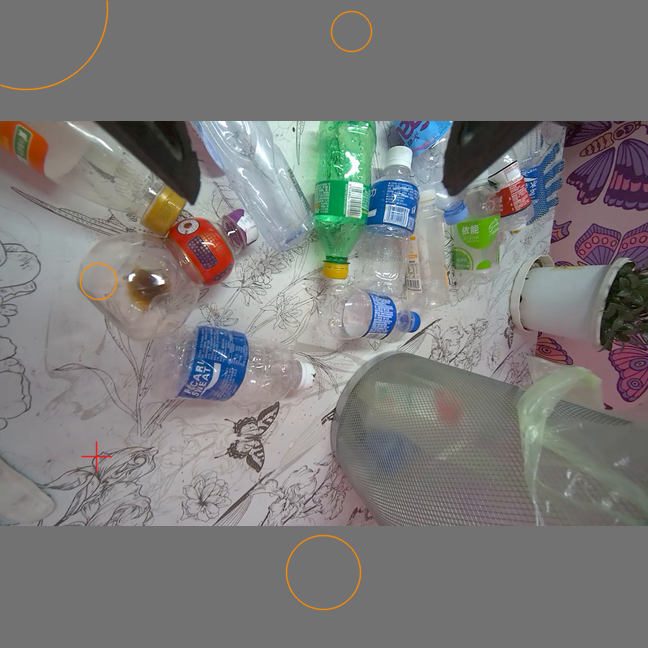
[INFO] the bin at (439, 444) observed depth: 24 centimeters
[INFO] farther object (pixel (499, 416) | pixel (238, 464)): Pixel (238, 464)
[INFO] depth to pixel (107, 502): 25 centimeters
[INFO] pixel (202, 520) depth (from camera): 31 centimeters
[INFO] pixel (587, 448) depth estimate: 17 centimeters
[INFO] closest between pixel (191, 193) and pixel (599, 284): Pixel (191, 193)
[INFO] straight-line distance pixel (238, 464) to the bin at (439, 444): 24 centimeters
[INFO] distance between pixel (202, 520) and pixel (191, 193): 36 centimeters
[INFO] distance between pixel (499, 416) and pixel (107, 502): 39 centimeters
